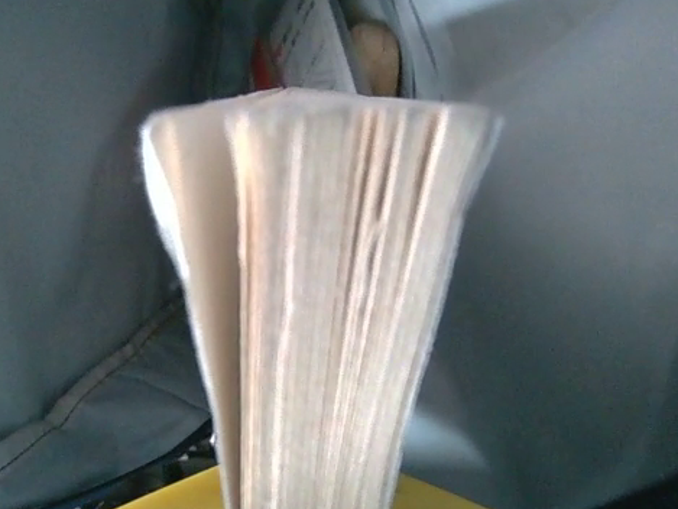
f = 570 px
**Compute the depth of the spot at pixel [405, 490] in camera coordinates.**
Estimated at 0.076 m.

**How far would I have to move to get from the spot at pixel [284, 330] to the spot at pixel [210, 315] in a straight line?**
They're about 0.007 m apart.

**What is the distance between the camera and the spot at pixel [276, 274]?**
0.052 m, roughly.

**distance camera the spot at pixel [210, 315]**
Depth: 0.052 m.

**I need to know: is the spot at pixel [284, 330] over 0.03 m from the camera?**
yes

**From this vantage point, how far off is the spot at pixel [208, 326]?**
I'd estimate 0.053 m.

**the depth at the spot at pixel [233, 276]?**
0.053 m.

